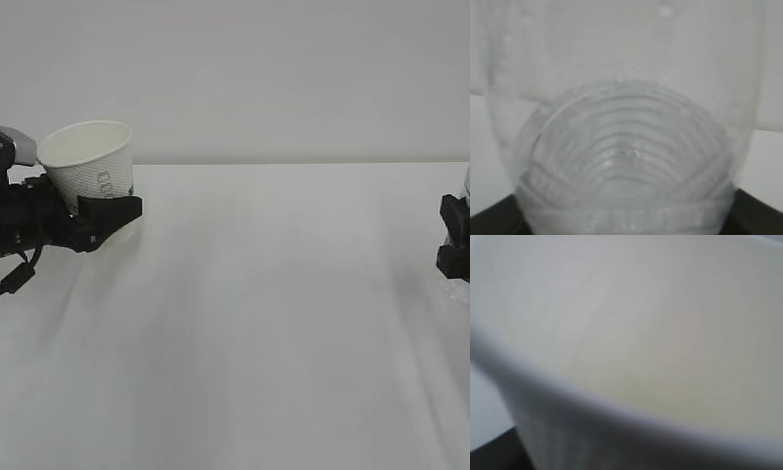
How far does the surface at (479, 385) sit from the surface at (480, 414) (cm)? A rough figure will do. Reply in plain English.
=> The distance separating the surface at (480, 414) and the surface at (479, 385) is roughly 4 centimetres.
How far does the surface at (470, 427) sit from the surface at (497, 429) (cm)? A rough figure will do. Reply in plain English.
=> The distance separating the surface at (497, 429) and the surface at (470, 427) is roughly 2 centimetres.
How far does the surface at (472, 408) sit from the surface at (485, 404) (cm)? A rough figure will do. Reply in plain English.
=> The distance separating the surface at (485, 404) and the surface at (472, 408) is roughly 1 centimetre.
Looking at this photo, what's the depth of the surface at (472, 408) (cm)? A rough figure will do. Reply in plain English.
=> The depth at the surface at (472, 408) is 22 centimetres.
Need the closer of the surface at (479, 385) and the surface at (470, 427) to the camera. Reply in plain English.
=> In the comparison between the surface at (479, 385) and the surface at (470, 427), the closer to the camera is the surface at (470, 427).
